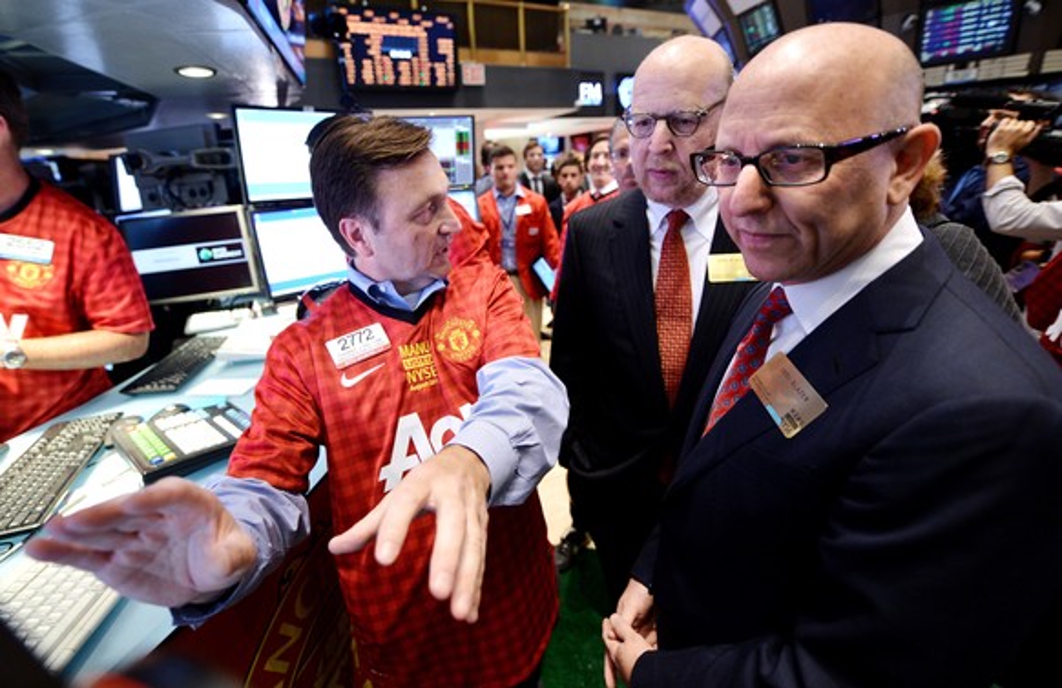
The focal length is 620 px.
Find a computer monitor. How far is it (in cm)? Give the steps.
Position in the image: (192, 254)
Opposite edges: (126, 243), (256, 265)
Size in pixels = √((256 - 126)² + (265 - 243)²) = 132 px
Physical size ≈ 36.2 cm
Depth = focal length × physical size / size in pixels = 620 × 36.2 / 132 = 170.0 cm
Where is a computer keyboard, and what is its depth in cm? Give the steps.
Position in the image: (176, 367)
Opposite edges: (123, 393), (225, 338)
Size in pixels = √((225 - 123)² + (393 - 338)²) = 116 px
Physical size ≈ 28.8 cm
Depth = focal length × physical size / size in pixels = 620 × 28.8 / 116 = 153.9 cm
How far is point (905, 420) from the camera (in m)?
0.626
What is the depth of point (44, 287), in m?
1.241
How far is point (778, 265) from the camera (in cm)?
73.9
